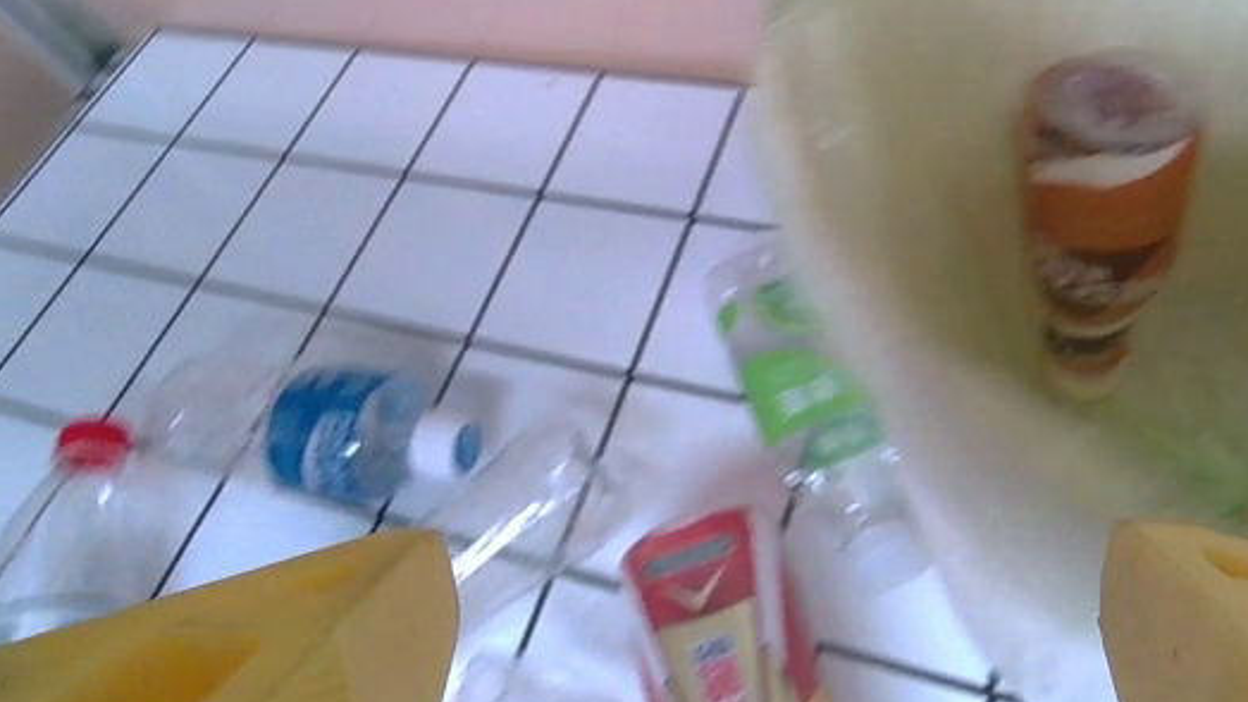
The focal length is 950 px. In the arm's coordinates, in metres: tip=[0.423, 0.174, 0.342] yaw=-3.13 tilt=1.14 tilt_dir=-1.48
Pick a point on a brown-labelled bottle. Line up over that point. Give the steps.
Brown-labelled bottle: at (1108, 218)
Spot straight below the gripper: below the image
Offset right in the image ≈ 0.088 m
Offset up in the image ≈ 0.171 m
Image right, in the arm's axes = (cos(yaw), sin(yaw)) = (cos(-3.13), sin(-3.13)) = (-1.000, -0.012)
Image up, in the arm's axes = (-sin(yaw), cos(yaw)) = (0.012, -1.000)
Move = offset right × image right + offset up × image up = 0.088 × (-1.000, -0.012) + 0.171 × (0.012, -1.000) = (-0.086, -0.172) m
Target = tip + move = (0.423, 0.174) + (-0.086, -0.172) = (0.337, 0.002) m
Distance to move = √((-0.086)² + (-0.172)²) = 0.192 m
Already lined up (within 0.02 m)? 0.192 ≥ 0.02, so no
